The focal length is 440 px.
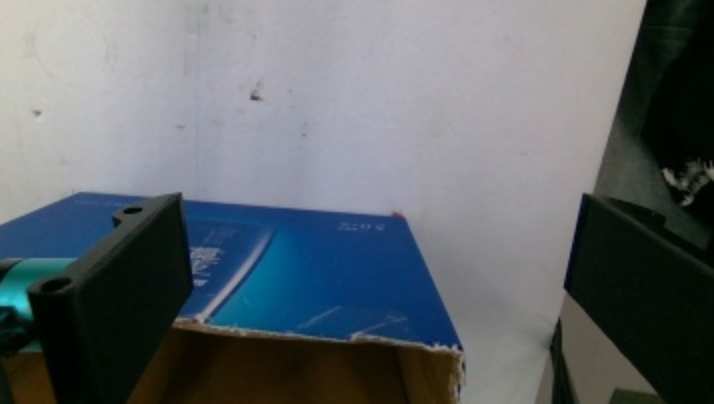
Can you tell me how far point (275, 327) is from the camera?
0.176m

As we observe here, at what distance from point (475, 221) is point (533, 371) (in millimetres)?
159

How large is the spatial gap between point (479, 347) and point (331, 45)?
278 millimetres

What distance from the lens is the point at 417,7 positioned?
295 mm

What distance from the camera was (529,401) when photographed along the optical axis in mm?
403

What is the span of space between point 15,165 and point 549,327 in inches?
17.53

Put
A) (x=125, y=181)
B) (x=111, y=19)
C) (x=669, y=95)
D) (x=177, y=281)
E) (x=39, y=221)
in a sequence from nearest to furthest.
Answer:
(x=177, y=281) → (x=39, y=221) → (x=111, y=19) → (x=125, y=181) → (x=669, y=95)

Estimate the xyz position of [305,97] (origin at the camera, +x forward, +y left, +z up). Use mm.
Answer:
(308, 37, 75)

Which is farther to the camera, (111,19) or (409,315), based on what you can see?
(111,19)

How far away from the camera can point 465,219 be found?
344 millimetres

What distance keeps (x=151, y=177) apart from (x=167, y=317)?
256 millimetres

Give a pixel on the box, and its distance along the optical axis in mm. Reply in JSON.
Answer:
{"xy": [317, 285], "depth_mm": 216}

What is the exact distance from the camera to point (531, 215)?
1.138 feet

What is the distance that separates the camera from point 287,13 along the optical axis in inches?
11.43

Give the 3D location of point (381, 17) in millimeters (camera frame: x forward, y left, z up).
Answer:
(295, -16, 126)

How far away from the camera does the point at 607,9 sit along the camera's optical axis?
303 mm

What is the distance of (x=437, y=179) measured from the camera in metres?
0.333

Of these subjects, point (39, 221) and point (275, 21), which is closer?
point (39, 221)
